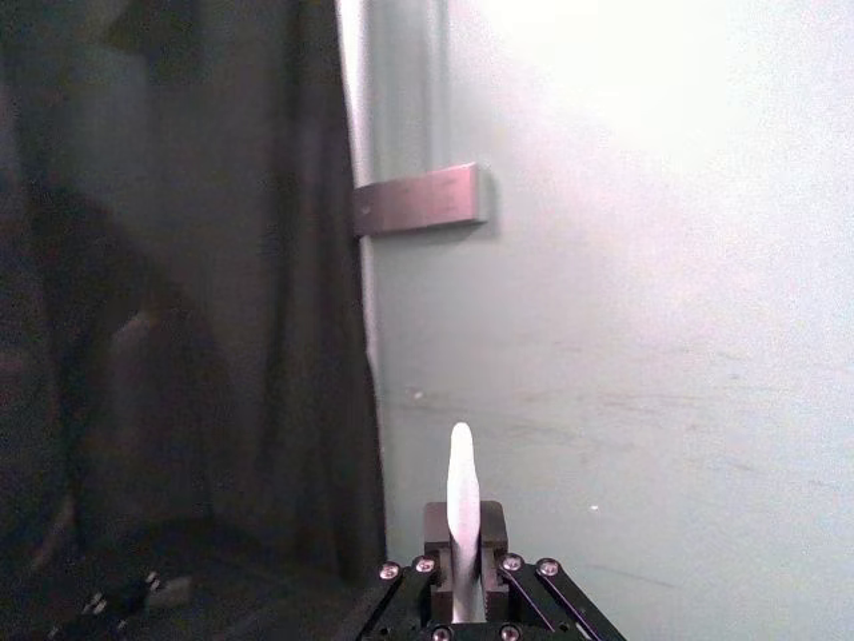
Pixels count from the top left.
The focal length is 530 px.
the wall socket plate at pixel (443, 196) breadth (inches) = 3.5
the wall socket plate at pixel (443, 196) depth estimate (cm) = 85.4
